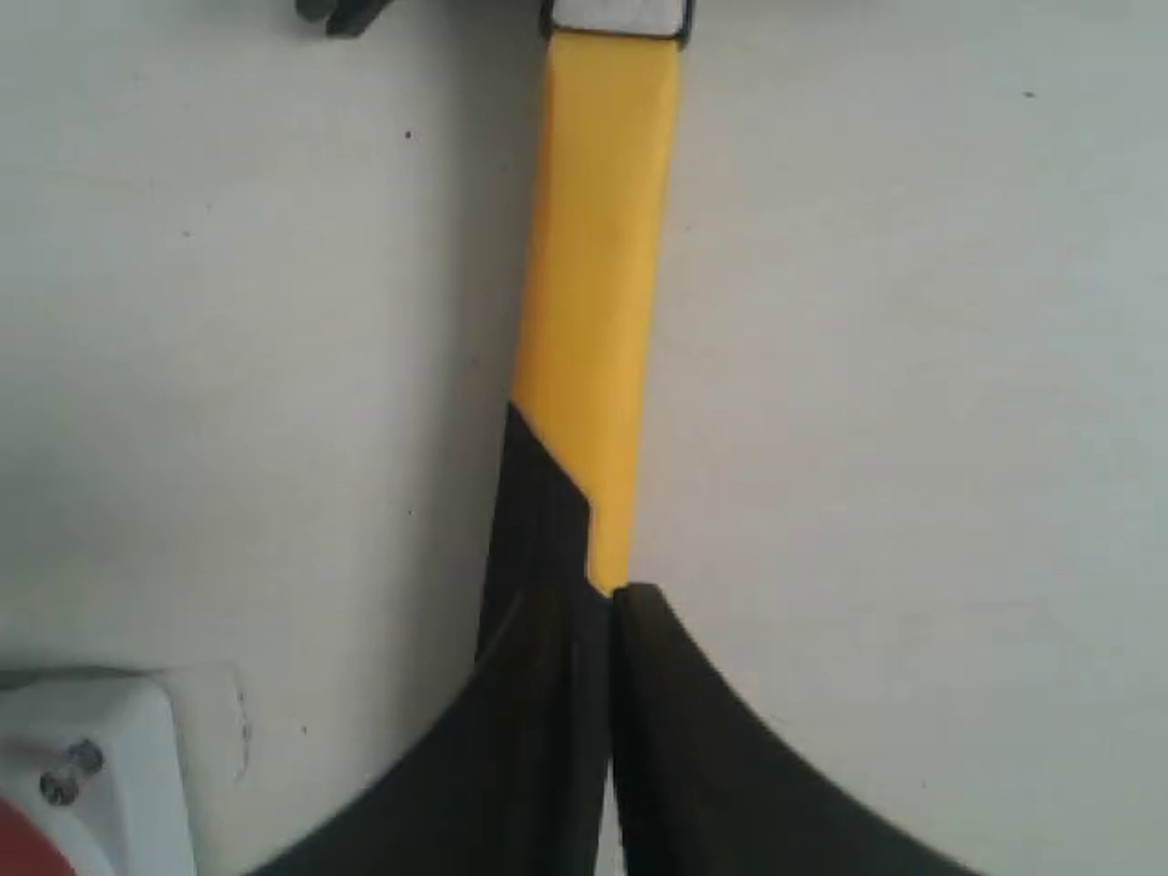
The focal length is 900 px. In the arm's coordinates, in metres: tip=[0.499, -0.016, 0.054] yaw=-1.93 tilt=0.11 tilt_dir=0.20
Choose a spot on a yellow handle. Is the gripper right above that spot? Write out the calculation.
Yellow handle: pixel (601, 274)
Spot straight below the gripper: (601, 513)
Error right in the image ≈ -0.002 m
Error up in the image ≈ 0.044 m
Image right, in the arm's axes = (cos(yaw), sin(yaw)) = (cos(-1.93), sin(-1.93)) = (-0.352, -0.936)
Image up, in the arm's axes = (-sin(yaw), cos(yaw)) = (0.936, -0.352)
Move = error right × image right + error up × image up = -0.002 × (-0.352, -0.936) + 0.044 × (0.936, -0.352) = (0.042, -0.014) m
New position = tip + move = (0.499, -0.016) + (0.042, -0.014) = (0.541, -0.030) m
Length of the move = √(0.042² + (-0.014)²) = 0.044 m
Lined up (within 0.02 m)? 0.044 ≥ 0.02, so no
